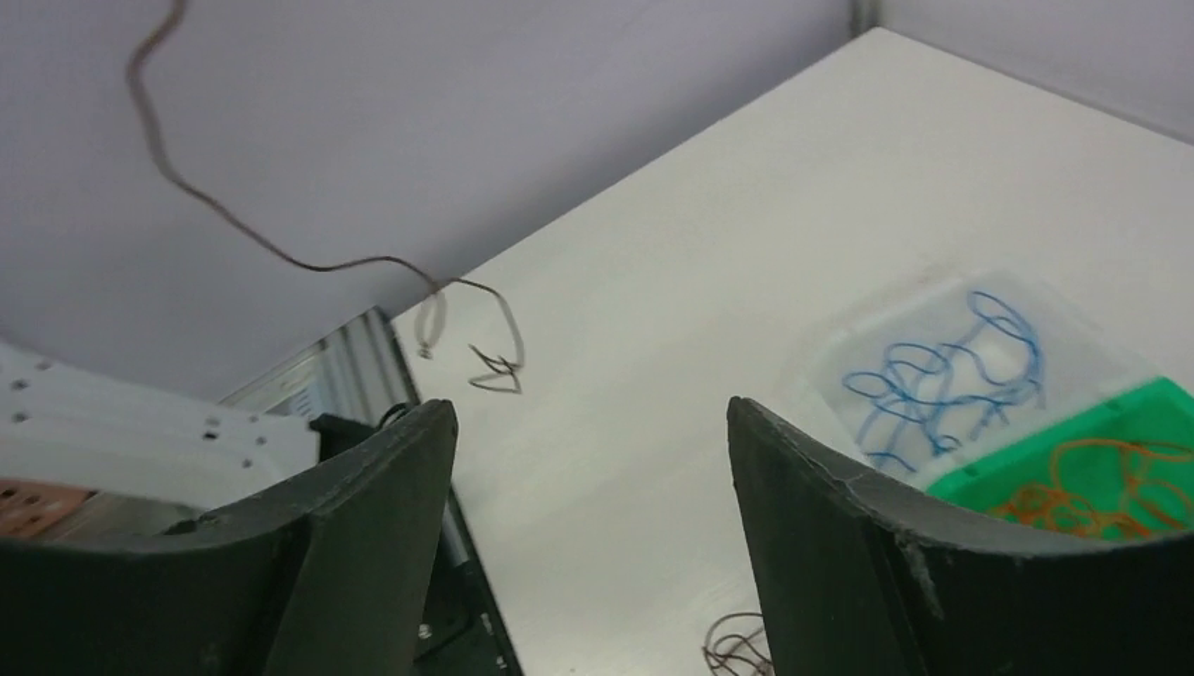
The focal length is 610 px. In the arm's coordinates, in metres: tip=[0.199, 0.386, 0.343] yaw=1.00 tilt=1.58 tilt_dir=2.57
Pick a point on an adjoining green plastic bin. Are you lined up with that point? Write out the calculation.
Adjoining green plastic bin: pixel (1146, 414)
Going straight down, the gripper lands at: (746, 675)
Error right in the image ~ 0.253 m
Error up in the image ~ 0.104 m
Image right, in the arm's axes = (cos(yaw), sin(yaw)) = (cos(1.00), sin(1.00)) = (0.540, 0.841)
Image up, in the arm's axes = (-sin(yaw), cos(yaw)) = (-0.841, 0.540)
Move = error right * image right + error up * image up = 0.253 * (0.540, 0.841) + 0.104 * (-0.841, 0.540) = (0.049, 0.269) m
Goal = tip + move = (0.199, 0.386) + (0.049, 0.269) = (0.248, 0.655) m
Distance to move = sqrt(0.049**2 + 0.269**2) = 0.273 m
Lined up (within 0.02 m)? 0.273 >= 0.02, so no
